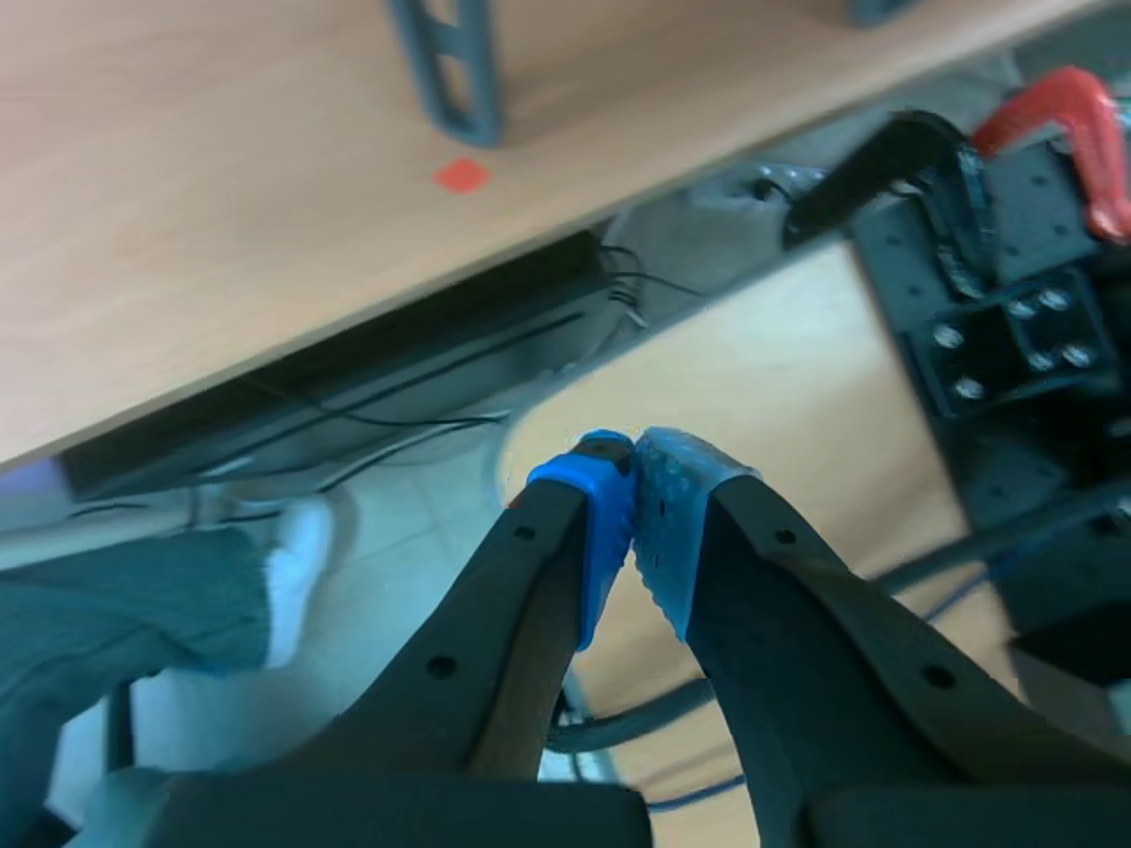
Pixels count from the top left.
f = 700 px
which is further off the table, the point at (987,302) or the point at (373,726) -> The point at (373,726)
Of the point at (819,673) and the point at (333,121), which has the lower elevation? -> The point at (333,121)
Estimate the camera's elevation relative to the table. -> Approx. 38.8 cm
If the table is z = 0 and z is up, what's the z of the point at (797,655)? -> Approx. 30.7 cm
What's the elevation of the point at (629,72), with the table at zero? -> Approx. 0.0 cm
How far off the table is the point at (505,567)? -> Approx. 30.5 cm
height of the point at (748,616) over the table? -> Approx. 29.6 cm
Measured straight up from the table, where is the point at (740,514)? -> Approx. 29.3 cm
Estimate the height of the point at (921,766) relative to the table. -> Approx. 32.8 cm
